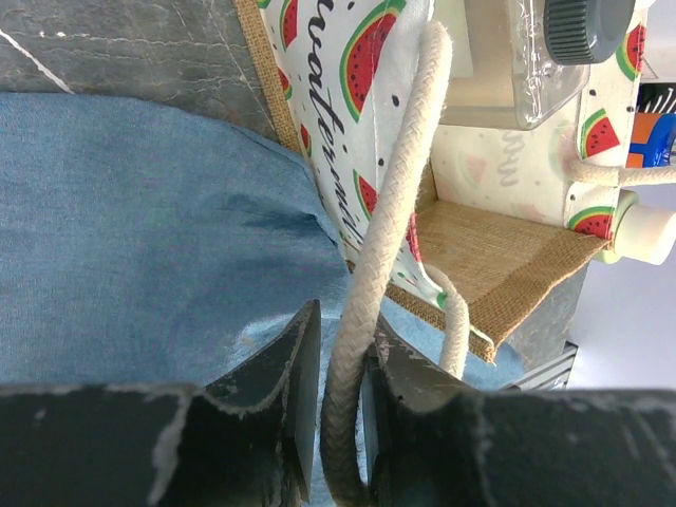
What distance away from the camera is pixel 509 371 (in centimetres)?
42.1

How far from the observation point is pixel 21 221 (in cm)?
19.0

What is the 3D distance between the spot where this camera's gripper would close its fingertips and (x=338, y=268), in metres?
0.090

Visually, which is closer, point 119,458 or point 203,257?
point 119,458

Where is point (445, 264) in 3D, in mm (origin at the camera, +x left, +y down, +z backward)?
(-71, 8, -290)

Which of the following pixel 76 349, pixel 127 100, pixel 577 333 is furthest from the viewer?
pixel 577 333

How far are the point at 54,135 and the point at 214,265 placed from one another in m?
0.101

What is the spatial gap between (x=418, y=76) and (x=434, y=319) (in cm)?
15.3

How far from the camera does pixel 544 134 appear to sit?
27.1cm

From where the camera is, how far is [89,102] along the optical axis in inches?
7.33

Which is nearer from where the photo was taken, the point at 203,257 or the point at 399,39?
the point at 399,39

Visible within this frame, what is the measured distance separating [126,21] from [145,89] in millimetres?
31

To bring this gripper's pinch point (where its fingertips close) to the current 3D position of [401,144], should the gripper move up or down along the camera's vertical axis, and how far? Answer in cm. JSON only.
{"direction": "up", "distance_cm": 4.6}

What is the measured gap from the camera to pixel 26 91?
184 millimetres

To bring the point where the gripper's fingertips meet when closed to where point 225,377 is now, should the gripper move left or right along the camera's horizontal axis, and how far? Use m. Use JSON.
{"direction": "left", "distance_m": 0.021}

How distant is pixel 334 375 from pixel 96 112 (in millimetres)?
172

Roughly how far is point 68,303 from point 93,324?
0.68 inches

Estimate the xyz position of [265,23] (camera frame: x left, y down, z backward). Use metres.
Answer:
(0.044, -0.129, -0.230)

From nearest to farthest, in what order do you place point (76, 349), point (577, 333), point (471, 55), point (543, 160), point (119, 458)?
point (119, 458), point (471, 55), point (76, 349), point (543, 160), point (577, 333)

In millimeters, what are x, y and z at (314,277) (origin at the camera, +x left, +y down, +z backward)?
(17, 14, -229)

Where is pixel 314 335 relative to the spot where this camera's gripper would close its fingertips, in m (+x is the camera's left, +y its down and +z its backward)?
(0.006, 0.004, 0.034)

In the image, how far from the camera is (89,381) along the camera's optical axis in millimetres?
220

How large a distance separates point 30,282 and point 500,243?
0.280 metres

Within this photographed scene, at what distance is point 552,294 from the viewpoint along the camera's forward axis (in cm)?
62.3

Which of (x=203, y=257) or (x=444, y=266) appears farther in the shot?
(x=444, y=266)

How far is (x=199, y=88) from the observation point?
228mm

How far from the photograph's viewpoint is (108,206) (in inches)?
8.15
